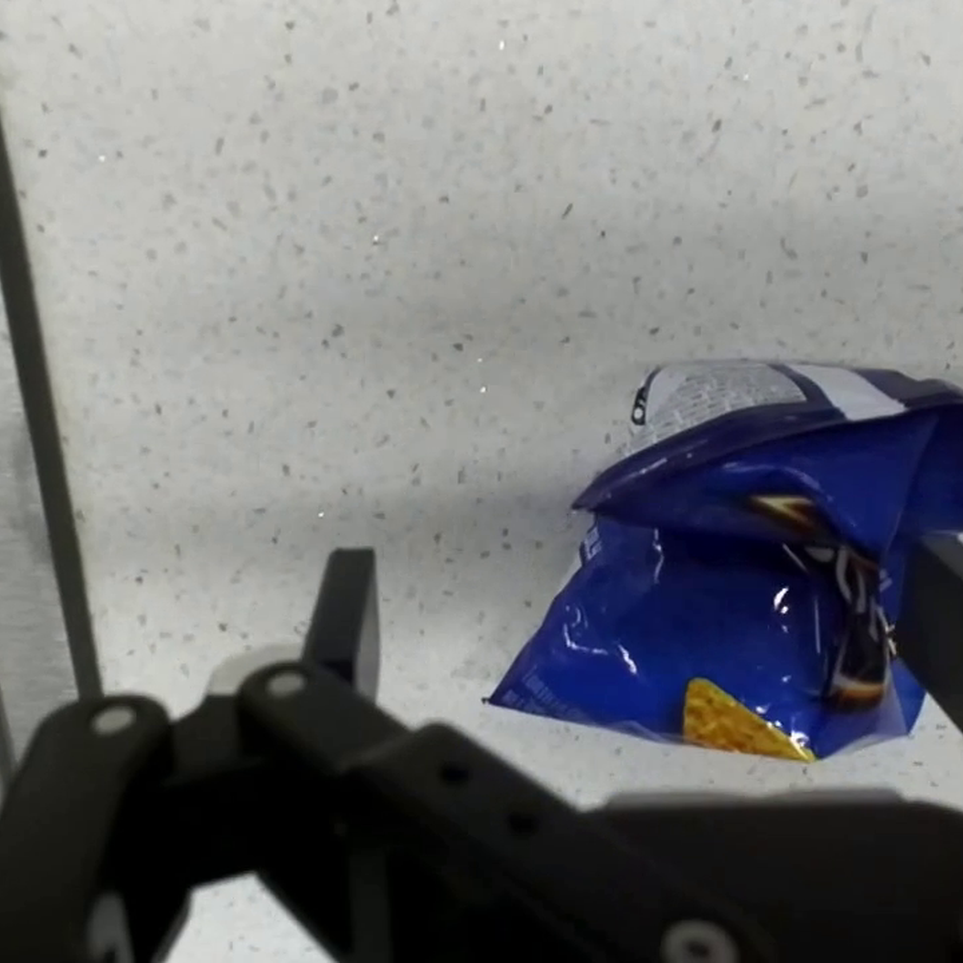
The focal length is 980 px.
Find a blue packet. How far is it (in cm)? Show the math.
Location: (717, 639)
Edge pixels: (789, 757), (843, 368)
Span in the image = √((843 − 789)² + (757 − 368)²) = 393 px
Real span ≈ 9.3 cm
Depth = focal length × real span ÷ span in the image = 980 × 9.3 ÷ 393 = 23.2 cm
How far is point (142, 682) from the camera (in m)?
0.29
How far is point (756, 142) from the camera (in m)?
0.24
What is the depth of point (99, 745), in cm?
10.2
